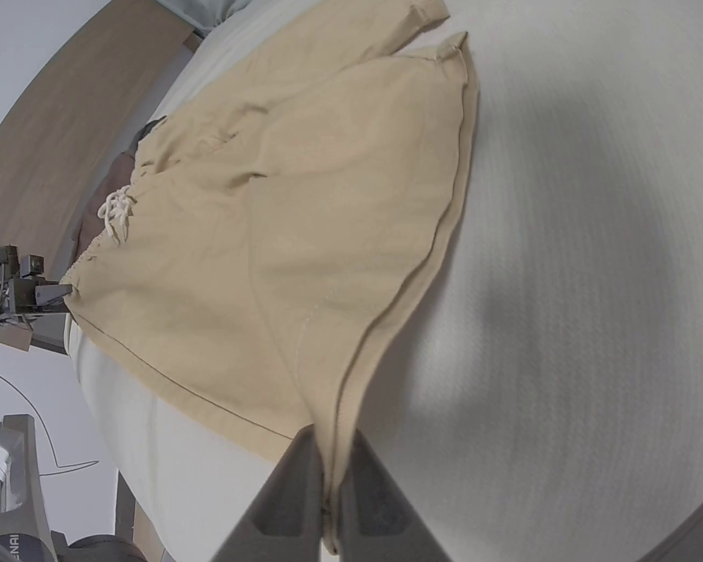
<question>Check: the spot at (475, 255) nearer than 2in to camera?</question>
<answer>no</answer>
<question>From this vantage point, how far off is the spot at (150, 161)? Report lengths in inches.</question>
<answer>It's roughly 11.8in from the lens.</answer>
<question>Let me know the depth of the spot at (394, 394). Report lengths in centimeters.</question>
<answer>That's 10.2cm.</answer>
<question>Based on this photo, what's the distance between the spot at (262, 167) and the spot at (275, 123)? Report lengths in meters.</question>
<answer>My estimate is 0.031m.</answer>
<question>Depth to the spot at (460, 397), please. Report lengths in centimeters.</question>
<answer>Looks like 9.0cm.</answer>
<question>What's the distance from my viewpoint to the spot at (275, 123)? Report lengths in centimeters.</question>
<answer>Its depth is about 16.7cm.</answer>
